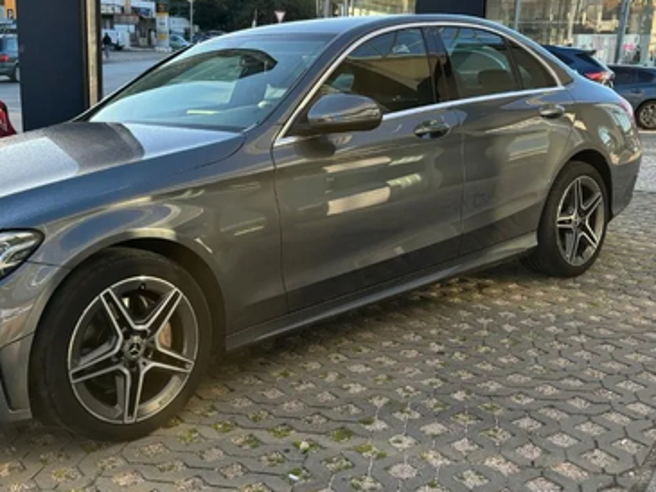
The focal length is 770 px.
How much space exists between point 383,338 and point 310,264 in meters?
0.90

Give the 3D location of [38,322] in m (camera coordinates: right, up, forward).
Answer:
(-1.07, -0.28, 2.78)

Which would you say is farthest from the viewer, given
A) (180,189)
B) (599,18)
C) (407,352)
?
(599,18)

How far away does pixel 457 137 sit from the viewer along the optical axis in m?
4.34

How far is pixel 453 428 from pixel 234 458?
0.96m

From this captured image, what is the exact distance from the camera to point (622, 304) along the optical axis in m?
5.04

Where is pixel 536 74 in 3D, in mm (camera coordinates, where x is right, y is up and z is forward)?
(1332, 1106, 5103)

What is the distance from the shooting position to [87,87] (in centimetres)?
699

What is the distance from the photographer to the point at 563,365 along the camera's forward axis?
4.08 meters

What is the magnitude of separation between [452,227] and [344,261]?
86cm

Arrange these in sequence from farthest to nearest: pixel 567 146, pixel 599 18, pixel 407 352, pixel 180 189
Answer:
pixel 599 18 → pixel 567 146 → pixel 407 352 → pixel 180 189

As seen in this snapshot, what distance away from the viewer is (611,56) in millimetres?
44614

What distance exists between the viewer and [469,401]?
143 inches

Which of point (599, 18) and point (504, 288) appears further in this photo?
point (599, 18)

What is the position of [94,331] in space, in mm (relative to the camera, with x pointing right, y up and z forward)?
(-919, -336, 2977)

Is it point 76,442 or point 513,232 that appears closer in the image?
point 76,442

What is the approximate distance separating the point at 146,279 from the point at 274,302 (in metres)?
0.71

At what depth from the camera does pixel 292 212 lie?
11.5 feet

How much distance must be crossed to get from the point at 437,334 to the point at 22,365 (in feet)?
7.89

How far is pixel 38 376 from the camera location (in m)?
2.82

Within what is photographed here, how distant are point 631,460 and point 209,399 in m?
1.80

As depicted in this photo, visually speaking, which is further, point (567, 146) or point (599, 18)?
point (599, 18)

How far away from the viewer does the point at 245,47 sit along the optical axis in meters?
4.29
